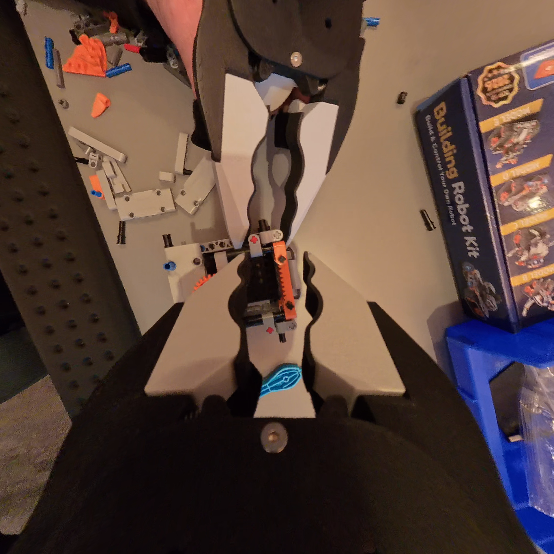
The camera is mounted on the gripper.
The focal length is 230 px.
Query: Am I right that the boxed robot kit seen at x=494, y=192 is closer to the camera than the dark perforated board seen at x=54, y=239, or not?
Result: Yes.
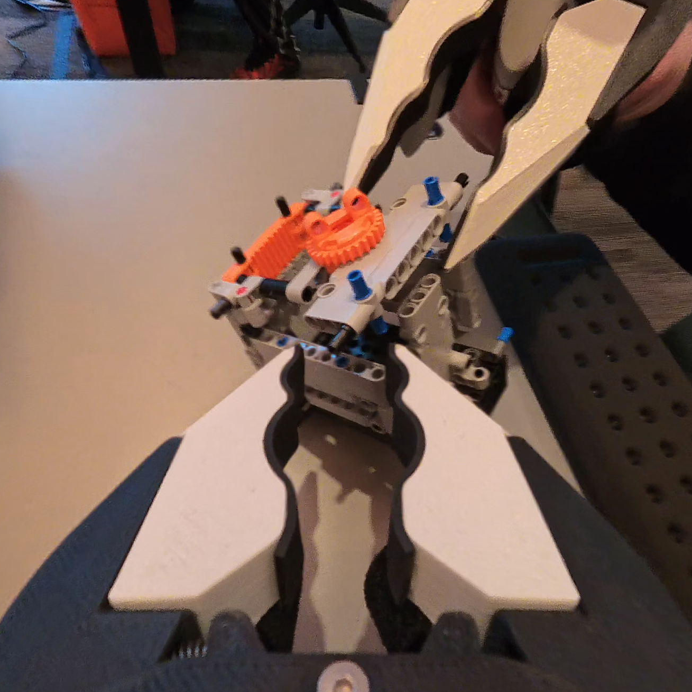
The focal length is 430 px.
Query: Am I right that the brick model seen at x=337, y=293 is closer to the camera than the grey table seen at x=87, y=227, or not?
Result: Yes.
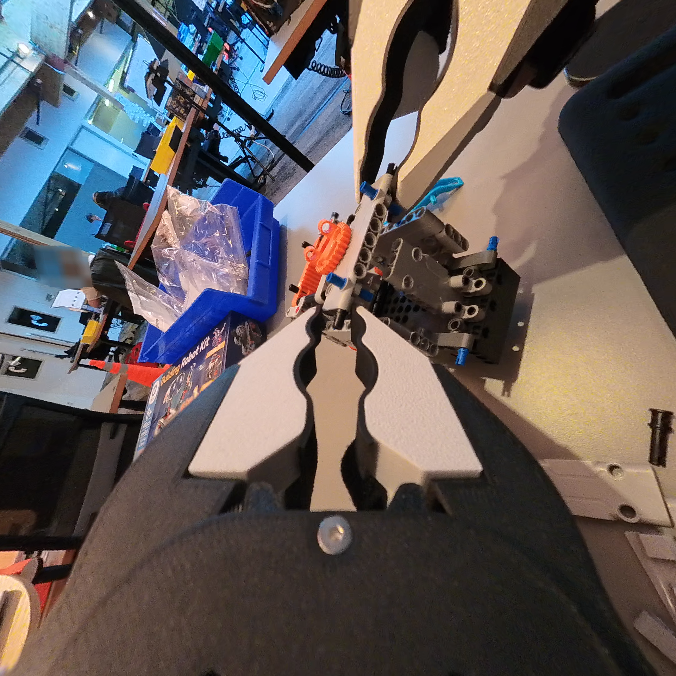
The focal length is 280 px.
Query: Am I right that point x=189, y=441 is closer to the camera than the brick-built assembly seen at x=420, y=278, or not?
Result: Yes.
